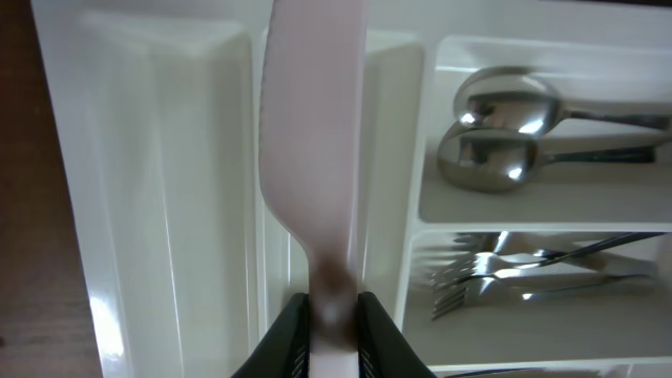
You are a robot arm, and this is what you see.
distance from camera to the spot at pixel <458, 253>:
247mm
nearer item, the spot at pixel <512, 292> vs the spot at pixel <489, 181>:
The spot at pixel <489, 181>
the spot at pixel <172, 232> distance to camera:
229mm
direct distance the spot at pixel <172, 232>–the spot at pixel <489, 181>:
216mm
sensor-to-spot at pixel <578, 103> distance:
224mm
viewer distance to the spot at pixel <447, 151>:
228mm
